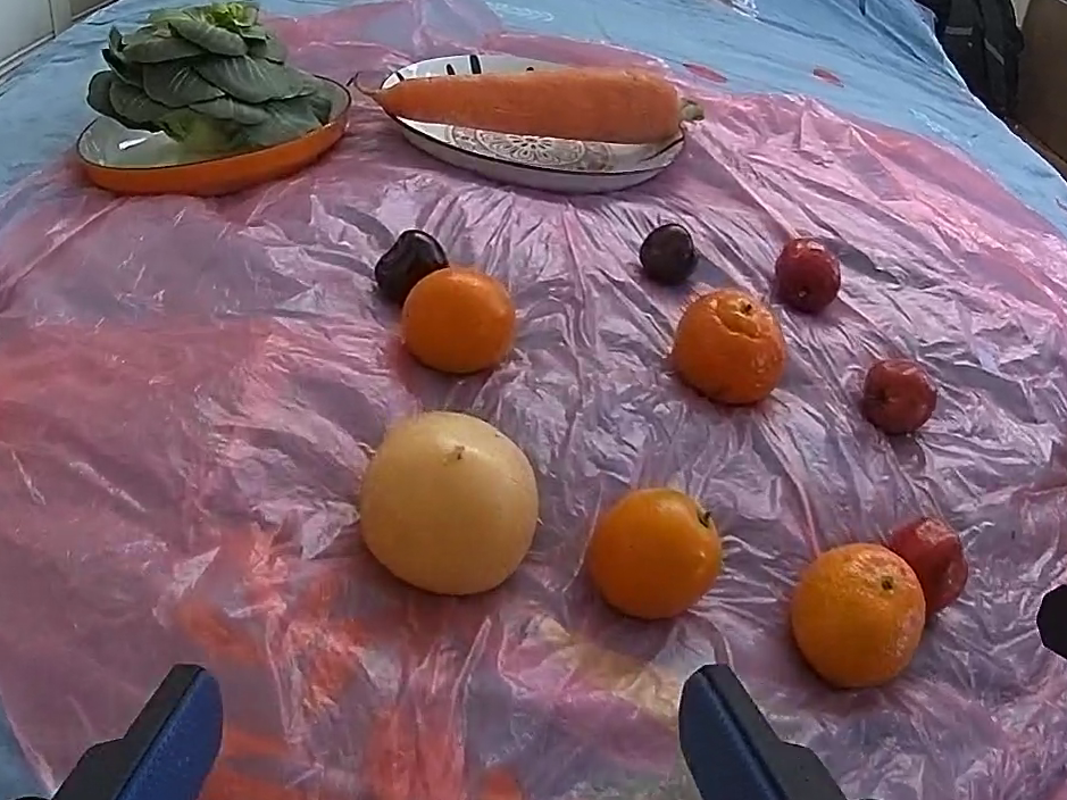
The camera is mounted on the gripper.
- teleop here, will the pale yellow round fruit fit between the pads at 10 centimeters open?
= yes
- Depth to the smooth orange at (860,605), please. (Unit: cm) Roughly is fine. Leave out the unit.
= 17
